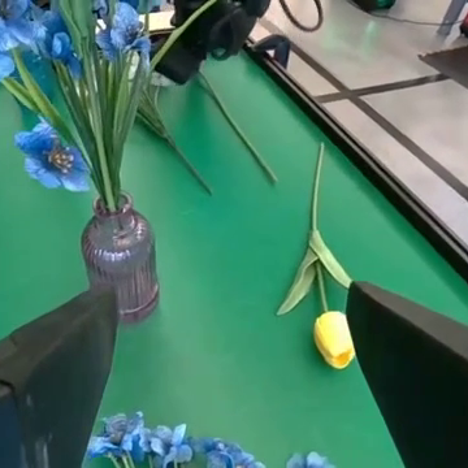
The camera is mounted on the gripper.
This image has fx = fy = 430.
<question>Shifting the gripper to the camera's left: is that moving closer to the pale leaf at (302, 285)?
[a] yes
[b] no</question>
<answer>b</answer>
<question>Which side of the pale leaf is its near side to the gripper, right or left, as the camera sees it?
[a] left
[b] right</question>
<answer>a</answer>
